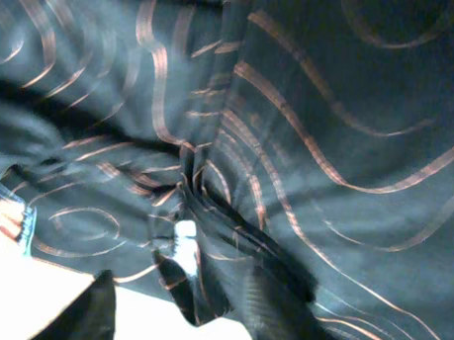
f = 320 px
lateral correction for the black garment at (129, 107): left
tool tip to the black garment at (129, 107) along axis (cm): 6.8
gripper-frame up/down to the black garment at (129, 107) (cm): 4.1 up
